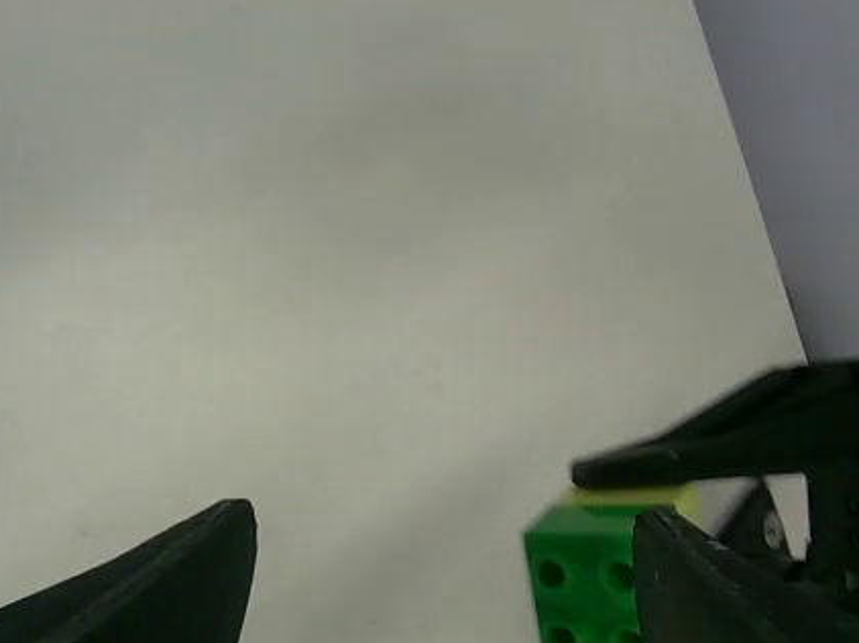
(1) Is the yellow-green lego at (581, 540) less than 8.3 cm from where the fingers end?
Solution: yes
